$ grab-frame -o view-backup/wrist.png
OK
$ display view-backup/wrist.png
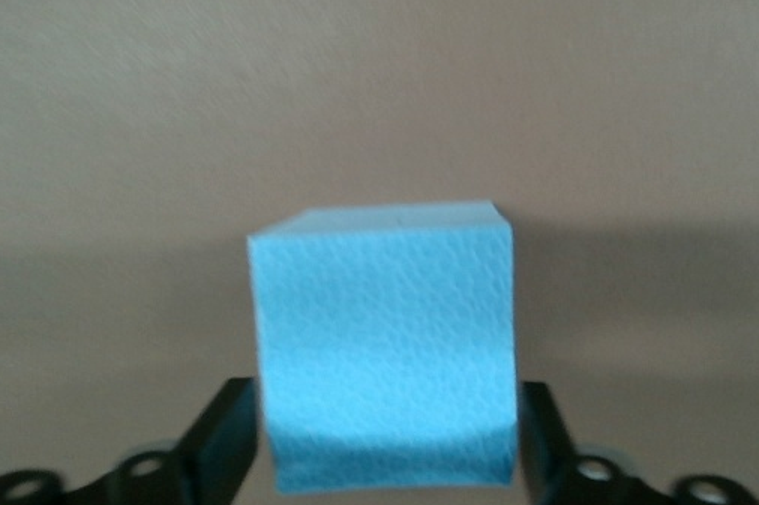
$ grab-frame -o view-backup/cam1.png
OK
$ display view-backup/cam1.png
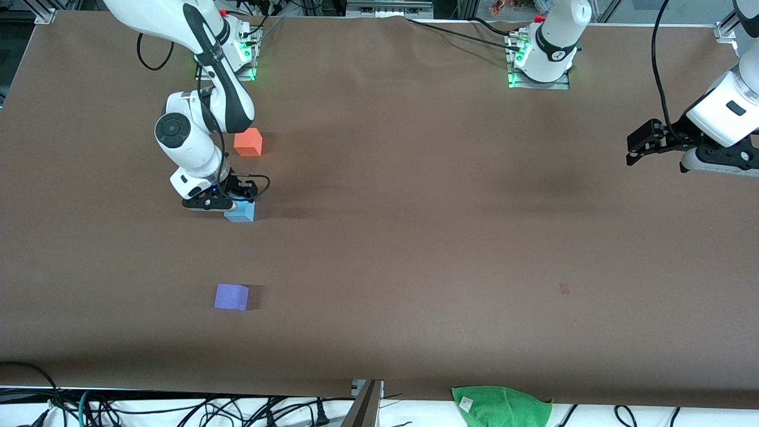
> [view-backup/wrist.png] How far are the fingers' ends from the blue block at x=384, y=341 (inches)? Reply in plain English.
1.9 in from the fingertips.
